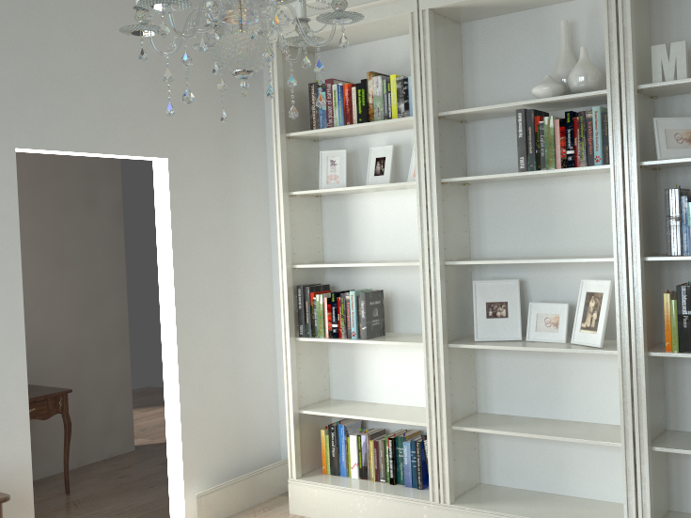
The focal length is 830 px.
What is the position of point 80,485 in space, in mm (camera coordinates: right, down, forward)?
(-1719, 1470, 5473)

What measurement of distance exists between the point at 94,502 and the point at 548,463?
108 inches

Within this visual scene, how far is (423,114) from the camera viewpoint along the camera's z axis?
4.10 m

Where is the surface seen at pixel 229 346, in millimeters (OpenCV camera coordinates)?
(-671, 507, 4866)

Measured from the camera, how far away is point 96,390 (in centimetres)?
607

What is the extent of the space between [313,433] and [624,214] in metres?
2.24

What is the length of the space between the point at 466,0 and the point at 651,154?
1.12m

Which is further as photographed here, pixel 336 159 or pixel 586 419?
pixel 336 159

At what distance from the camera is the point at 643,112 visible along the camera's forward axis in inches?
144

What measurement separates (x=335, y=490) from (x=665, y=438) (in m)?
1.75

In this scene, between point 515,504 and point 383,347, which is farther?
point 383,347

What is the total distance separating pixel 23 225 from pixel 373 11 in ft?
9.45

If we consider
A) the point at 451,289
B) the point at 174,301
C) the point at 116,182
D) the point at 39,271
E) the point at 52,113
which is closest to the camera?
the point at 52,113

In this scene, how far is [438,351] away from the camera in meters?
4.11

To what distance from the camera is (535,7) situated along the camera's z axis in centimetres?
409

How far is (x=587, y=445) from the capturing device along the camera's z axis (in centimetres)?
407

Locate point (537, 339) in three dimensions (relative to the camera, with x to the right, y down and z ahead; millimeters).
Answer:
(930, 392, 4023)

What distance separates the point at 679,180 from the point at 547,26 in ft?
3.28

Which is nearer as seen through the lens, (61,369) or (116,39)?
(116,39)

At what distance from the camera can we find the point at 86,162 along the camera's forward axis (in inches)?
237

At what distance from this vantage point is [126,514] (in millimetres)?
4832

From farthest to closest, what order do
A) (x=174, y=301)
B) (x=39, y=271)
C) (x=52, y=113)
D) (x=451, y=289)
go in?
1. (x=39, y=271)
2. (x=174, y=301)
3. (x=451, y=289)
4. (x=52, y=113)

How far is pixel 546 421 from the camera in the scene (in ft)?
13.5
